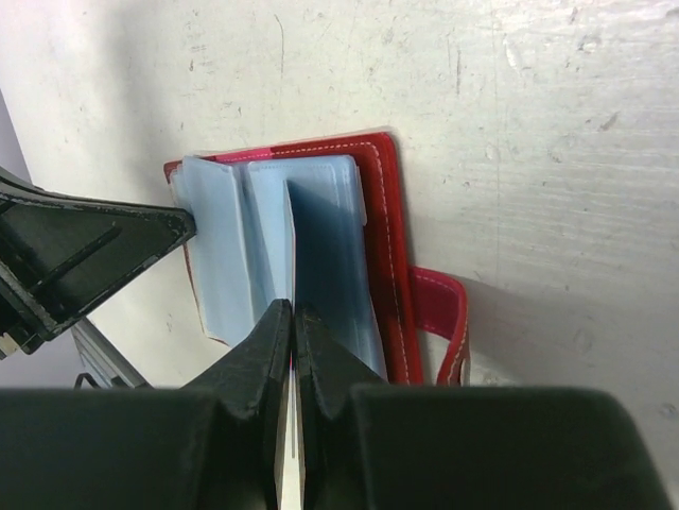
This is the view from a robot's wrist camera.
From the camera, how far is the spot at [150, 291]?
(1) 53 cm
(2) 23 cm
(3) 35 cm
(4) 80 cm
3

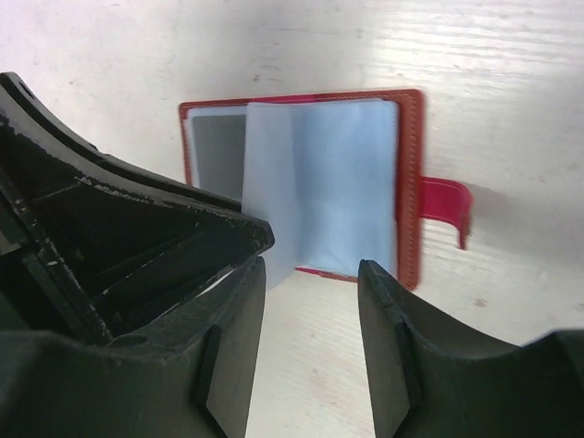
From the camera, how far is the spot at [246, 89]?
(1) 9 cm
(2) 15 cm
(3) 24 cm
3

